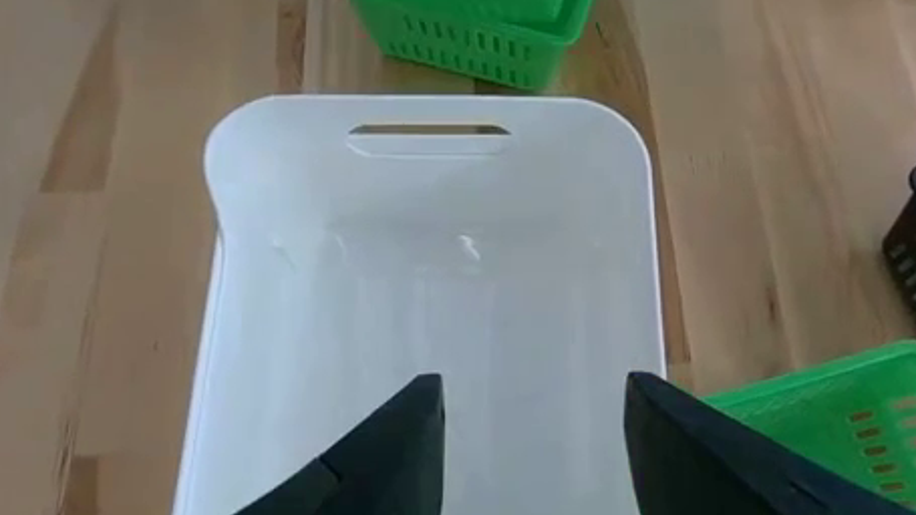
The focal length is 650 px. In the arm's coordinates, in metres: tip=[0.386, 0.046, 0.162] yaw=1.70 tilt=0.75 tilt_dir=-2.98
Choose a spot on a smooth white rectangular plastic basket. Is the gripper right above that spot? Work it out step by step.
Smooth white rectangular plastic basket: at (425, 328)
Where the gripper would land: (515, 491)
Error right in the picture ≈ -0.037 m
Error up in the picture ≈ 0.068 m
Picture right, in the arm's axes = (cos(yaw), sin(yaw)) = (cos(1.70), sin(1.70)) = (-0.129, 0.992)
Picture up, in the arm's axes = (-sin(yaw), cos(yaw)) = (-0.992, -0.129)
Move = error right × picture right + error up × picture up = -0.037 × (-0.129, 0.992) + 0.068 × (-0.992, -0.129) = (-0.063, -0.045) m
Target = tip + move = (0.386, 0.046) + (-0.063, -0.045) = (0.323, 0.001) m
Distance to move = √((-0.063)² + (-0.045)²) = 0.077 m
Lined up (within 0.02 m)? 0.077 ≥ 0.02, so no
